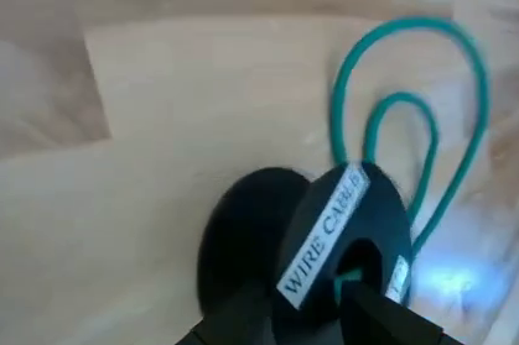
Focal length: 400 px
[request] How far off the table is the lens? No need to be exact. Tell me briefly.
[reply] The camera is 97 millimetres above the table.
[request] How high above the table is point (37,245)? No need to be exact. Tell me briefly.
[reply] Relative to the table, the height of point (37,245) is 0 millimetres.
